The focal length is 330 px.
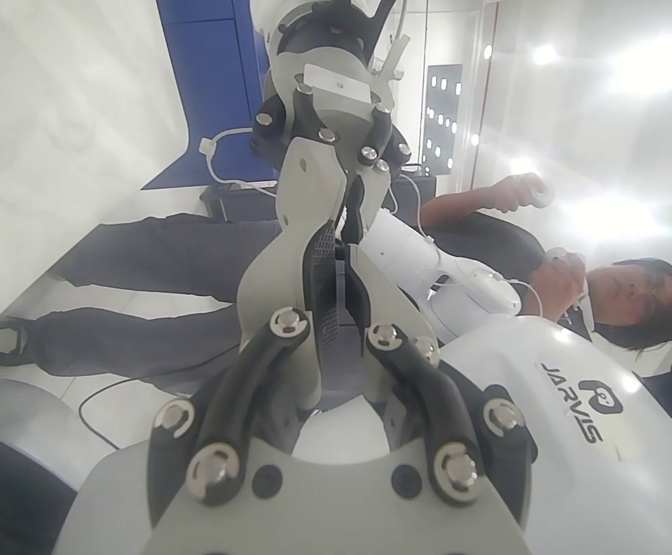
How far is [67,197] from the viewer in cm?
32.1

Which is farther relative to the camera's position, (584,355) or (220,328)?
(220,328)

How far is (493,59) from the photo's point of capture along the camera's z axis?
6.529 meters

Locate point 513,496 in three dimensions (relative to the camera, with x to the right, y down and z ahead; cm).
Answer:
(3.5, 4.3, 6.5)

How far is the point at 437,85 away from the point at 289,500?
7.807 metres

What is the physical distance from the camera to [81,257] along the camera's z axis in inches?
34.69

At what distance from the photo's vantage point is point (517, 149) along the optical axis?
6.096 m

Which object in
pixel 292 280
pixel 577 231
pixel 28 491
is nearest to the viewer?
pixel 292 280

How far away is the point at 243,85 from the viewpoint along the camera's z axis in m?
0.627

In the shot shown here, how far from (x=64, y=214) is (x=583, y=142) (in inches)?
254.82

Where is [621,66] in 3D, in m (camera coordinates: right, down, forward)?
(4.084, -2.990, 4.131)

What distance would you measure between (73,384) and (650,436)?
1386 mm

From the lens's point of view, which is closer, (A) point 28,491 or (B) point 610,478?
(B) point 610,478

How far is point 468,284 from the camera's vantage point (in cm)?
50.4

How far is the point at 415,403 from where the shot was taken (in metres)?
0.080

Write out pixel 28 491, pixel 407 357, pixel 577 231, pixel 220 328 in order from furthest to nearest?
pixel 577 231 > pixel 220 328 > pixel 28 491 > pixel 407 357

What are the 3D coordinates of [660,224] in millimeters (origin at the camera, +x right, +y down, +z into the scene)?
(4158, -661, 3868)

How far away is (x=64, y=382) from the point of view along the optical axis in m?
1.021

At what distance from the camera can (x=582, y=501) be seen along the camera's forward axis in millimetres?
221

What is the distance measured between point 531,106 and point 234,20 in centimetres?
696.7

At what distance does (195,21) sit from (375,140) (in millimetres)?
612

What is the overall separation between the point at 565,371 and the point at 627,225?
5.610m

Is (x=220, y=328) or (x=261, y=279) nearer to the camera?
(x=261, y=279)
